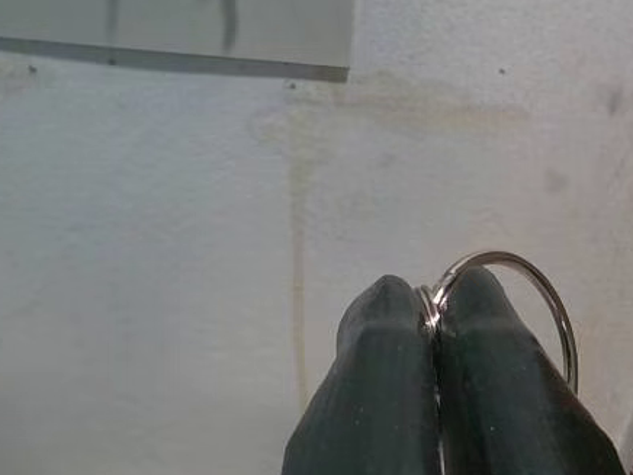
Give the depth of the spot at pixel (327, 228) relative to the camera.
A) 11.8 inches
B) 17.7 inches
Answer: B
Is the spot at pixel (254, 366) further back in the scene than the spot at pixel (444, 237)?
A) Yes
B) No
Answer: A
What's the camera's distance to the spot at pixel (156, 13)?
A) 30.3 inches
B) 15.6 inches
Answer: B
